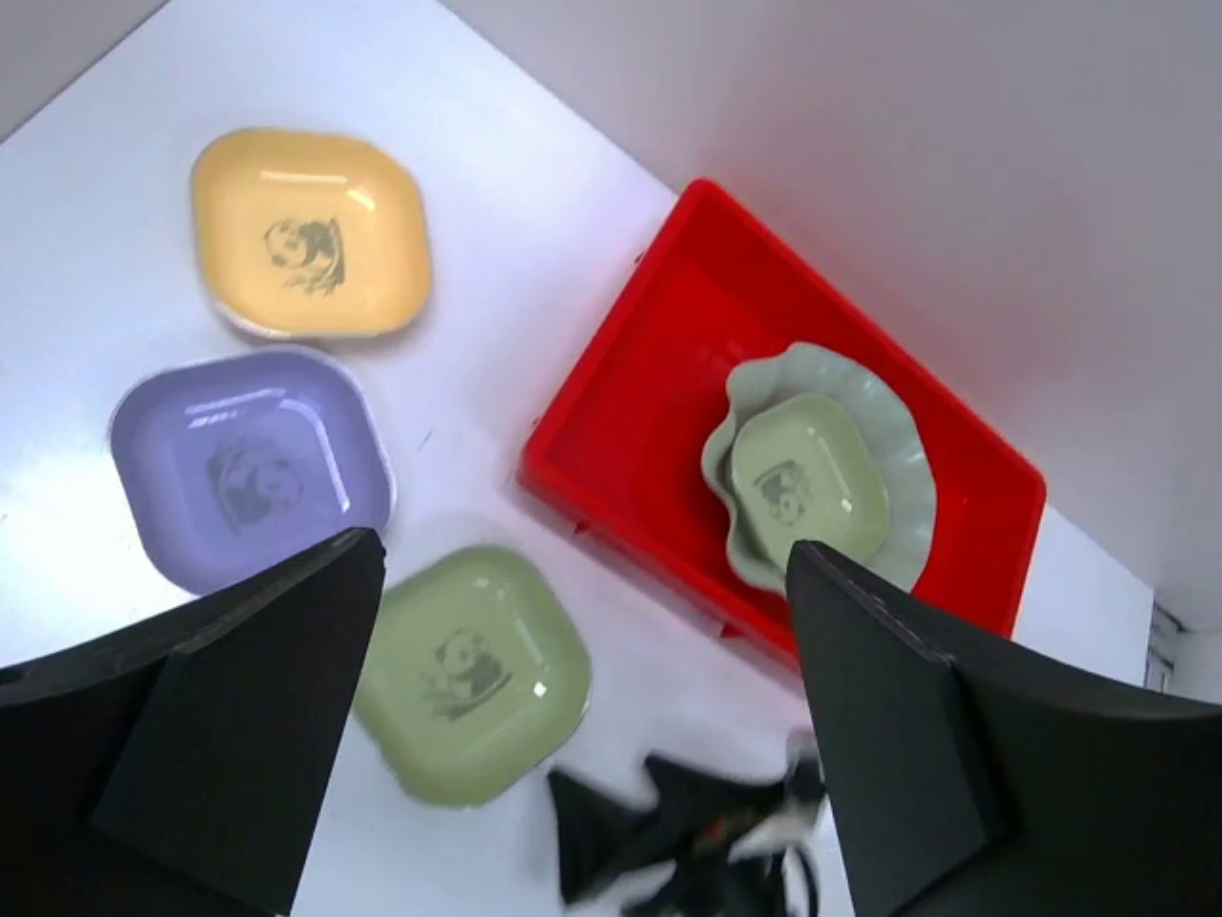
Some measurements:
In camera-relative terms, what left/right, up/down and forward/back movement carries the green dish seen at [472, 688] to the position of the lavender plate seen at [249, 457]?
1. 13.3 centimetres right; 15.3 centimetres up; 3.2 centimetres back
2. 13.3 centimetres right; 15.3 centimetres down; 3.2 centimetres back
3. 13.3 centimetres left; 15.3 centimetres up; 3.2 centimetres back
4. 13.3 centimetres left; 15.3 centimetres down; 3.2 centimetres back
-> 3.
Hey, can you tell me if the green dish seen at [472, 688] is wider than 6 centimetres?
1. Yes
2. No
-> 1.
